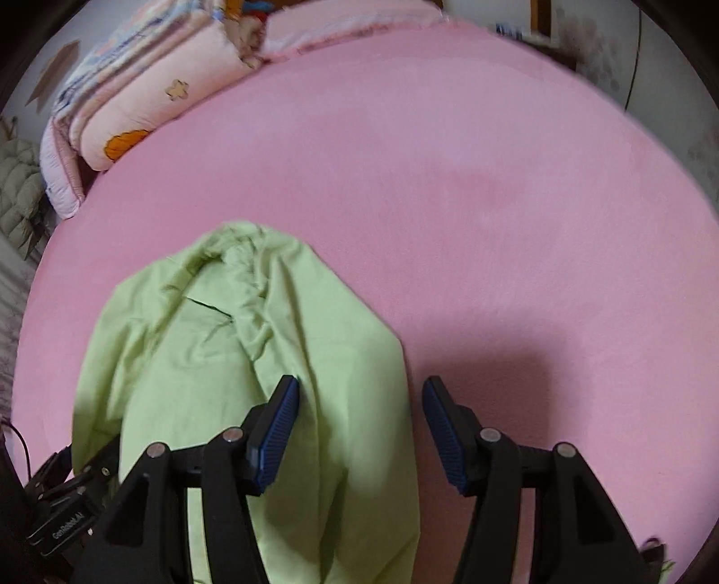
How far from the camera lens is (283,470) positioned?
0.315 feet

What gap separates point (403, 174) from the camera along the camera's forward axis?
0.19 metres

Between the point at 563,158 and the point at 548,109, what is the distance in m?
0.12

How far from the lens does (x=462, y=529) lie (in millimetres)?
96

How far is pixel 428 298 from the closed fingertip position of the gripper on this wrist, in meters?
0.06

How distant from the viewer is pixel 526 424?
0.366 ft

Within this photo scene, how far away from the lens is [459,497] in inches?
4.11

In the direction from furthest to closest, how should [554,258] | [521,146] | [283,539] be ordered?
[521,146], [554,258], [283,539]

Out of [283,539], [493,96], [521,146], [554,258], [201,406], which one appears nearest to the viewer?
[283,539]

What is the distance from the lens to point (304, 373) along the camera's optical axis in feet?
0.40

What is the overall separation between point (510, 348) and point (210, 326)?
0.17 meters

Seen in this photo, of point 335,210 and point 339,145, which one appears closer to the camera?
point 335,210

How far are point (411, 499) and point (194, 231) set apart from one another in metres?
0.27

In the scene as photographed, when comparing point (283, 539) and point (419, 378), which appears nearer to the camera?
point (283, 539)

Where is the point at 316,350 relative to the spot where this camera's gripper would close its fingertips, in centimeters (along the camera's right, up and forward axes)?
(-2.2, 1.7, 0.3)

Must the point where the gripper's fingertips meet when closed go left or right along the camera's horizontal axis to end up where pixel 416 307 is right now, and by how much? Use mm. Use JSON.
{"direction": "right", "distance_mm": 30}

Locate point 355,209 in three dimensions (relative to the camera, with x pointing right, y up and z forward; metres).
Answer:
(-0.003, 0.071, 0.188)

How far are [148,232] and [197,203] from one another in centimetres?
8.3

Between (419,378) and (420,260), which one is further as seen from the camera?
(420,260)

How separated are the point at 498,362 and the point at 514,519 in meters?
0.10

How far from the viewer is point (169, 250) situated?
0.22 metres

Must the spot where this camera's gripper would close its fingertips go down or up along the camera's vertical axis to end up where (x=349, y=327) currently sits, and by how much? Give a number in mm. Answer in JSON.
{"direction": "up", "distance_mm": 28}

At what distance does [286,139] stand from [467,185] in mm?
205

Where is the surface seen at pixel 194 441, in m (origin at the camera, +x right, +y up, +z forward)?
(-0.086, -0.069, 0.113)

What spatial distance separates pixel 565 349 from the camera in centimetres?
12.1

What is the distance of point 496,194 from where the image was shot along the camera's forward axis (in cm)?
17.0

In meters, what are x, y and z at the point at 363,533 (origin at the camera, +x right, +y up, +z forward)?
(0.002, -0.094, 0.088)
